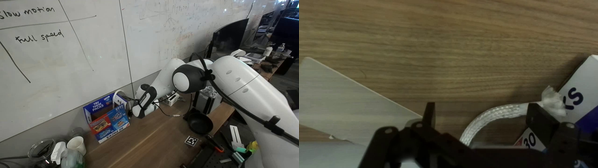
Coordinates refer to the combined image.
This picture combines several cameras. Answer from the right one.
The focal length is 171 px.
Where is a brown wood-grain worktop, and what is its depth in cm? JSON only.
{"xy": [448, 58], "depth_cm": 14.9}
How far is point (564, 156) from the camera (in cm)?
8.1
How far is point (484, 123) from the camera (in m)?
0.201
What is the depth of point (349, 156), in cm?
22.6
